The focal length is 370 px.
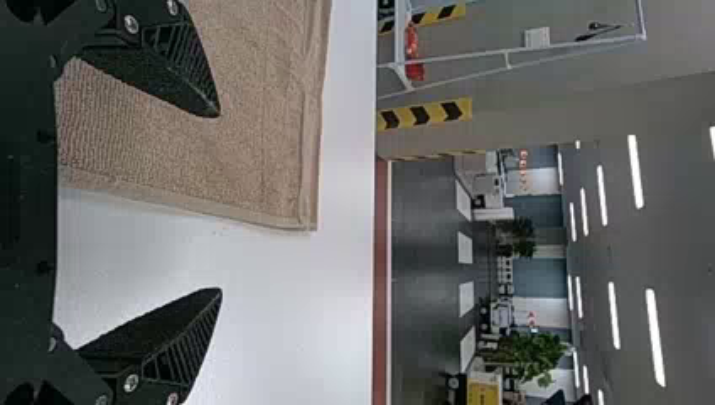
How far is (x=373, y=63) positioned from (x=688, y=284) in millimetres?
5009

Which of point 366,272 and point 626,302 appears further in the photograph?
point 626,302

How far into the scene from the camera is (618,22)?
1844mm

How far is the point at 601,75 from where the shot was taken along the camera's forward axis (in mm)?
1816

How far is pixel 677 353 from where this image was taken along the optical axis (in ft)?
14.25

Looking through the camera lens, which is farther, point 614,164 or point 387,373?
point 614,164

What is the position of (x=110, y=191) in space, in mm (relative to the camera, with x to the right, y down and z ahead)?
(-144, -5, 207)

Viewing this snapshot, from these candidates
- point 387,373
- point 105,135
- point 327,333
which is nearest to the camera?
point 105,135

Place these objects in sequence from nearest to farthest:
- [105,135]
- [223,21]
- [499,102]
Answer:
1. [105,135]
2. [223,21]
3. [499,102]

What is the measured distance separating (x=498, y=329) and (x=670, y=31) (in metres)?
7.95

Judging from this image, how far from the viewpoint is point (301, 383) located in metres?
0.38

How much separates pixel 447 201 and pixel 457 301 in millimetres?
1673

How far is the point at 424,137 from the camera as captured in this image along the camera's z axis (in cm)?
249.2

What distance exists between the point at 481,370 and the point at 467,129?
21.438 feet

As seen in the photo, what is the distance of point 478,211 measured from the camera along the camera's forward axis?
8.79 meters

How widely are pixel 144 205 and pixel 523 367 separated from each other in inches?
350.60

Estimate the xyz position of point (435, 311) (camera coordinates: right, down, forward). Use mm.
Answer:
(925, 1400, 4639)

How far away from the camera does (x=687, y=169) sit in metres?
3.86

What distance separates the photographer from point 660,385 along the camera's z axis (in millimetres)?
4870

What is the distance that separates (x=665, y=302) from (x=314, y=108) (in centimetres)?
592.8

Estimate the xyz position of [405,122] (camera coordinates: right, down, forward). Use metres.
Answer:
(0.262, -0.483, 2.253)

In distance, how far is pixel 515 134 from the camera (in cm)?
240.1

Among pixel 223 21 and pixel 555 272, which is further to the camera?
pixel 555 272
